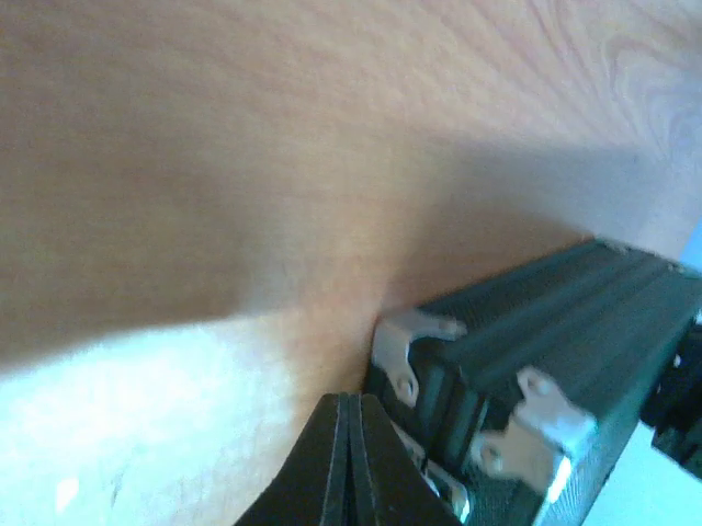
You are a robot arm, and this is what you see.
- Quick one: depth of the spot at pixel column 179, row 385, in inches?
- 3.7 inches
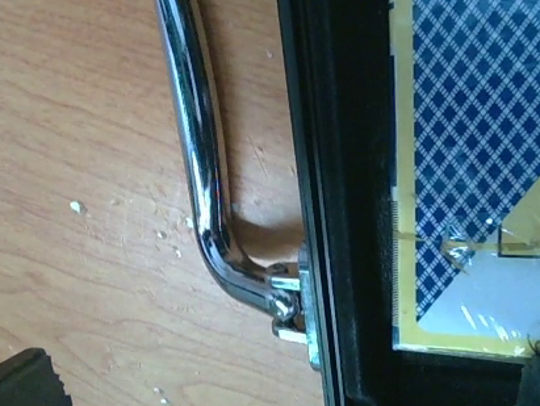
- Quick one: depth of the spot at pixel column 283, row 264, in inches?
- 5.0 inches
